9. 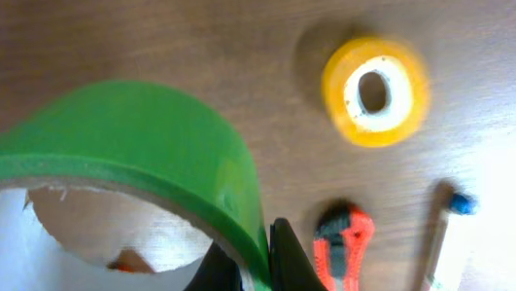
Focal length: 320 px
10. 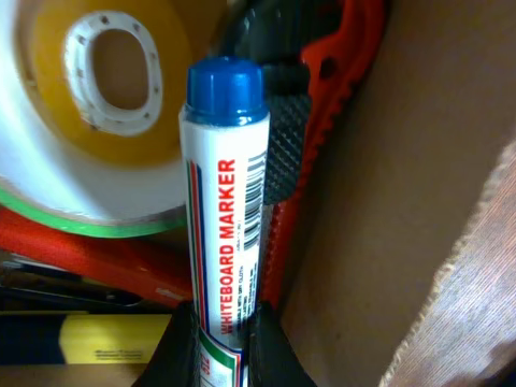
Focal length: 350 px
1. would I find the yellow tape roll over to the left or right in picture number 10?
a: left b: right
a
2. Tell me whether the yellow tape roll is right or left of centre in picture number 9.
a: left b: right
b
